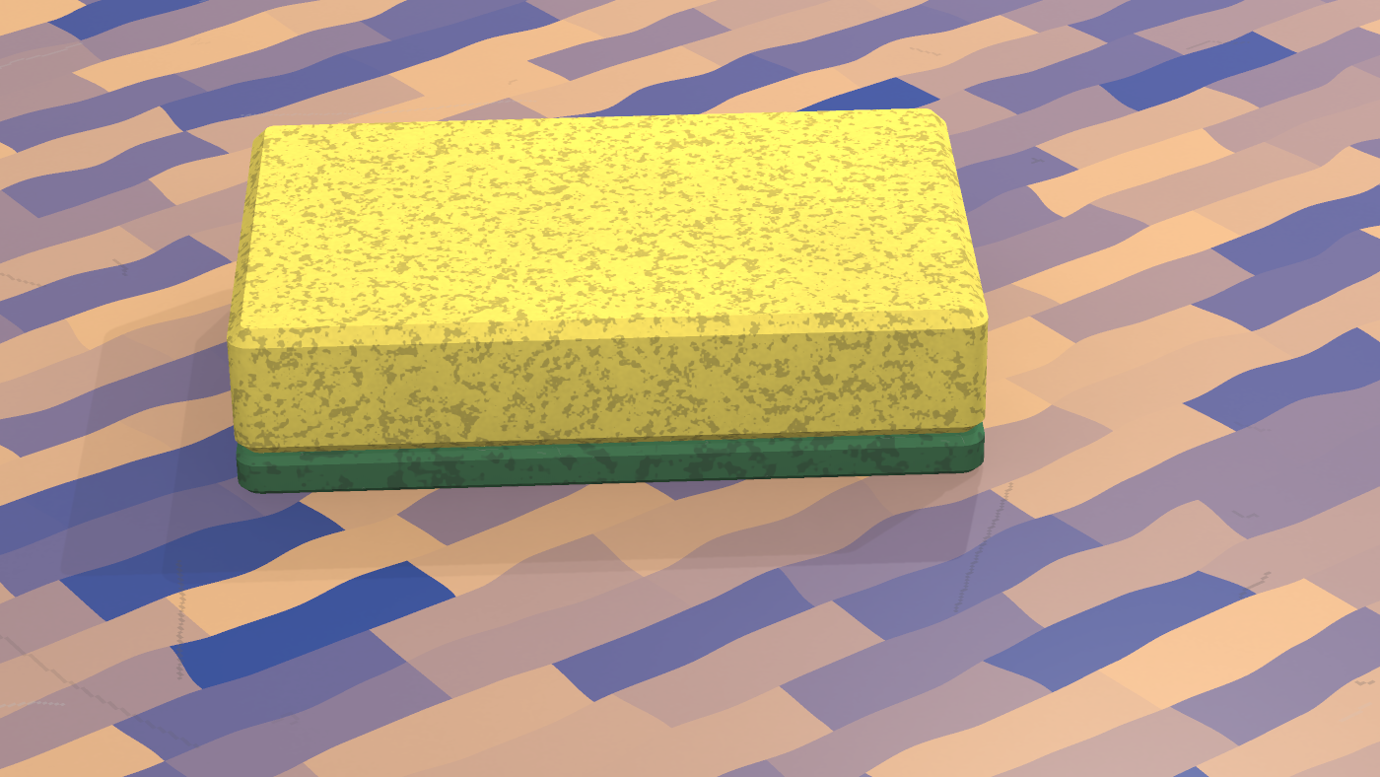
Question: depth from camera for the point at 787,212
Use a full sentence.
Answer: Relative to the camera, the point at 787,212 sits at a depth of 56.4 centimeters.

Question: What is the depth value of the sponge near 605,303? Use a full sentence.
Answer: From the lens, the sponge near 605,303 is about 54.1 centimeters away.

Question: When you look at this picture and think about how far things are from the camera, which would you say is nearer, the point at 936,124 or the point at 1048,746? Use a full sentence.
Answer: Between the point at 936,124 and the point at 1048,746, the one closer to the camera is the point at 1048,746.

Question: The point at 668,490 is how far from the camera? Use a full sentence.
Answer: The point at 668,490 lies at roughly 54.7 centimeters from the camera.

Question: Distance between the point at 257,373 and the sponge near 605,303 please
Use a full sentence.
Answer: The point at 257,373 and the sponge near 605,303 are 4.8 centimeters apart.

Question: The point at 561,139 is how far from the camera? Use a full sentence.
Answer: From the viewpoint of this photo, the point at 561,139 is 58.6 centimeters away.

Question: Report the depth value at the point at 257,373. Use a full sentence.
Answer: The z-distance from the camera to the point at 257,373 is 53.7 centimeters.

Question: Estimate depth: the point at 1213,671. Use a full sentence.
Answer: The point at 1213,671 appears at a camera distance of 50.6 centimeters.

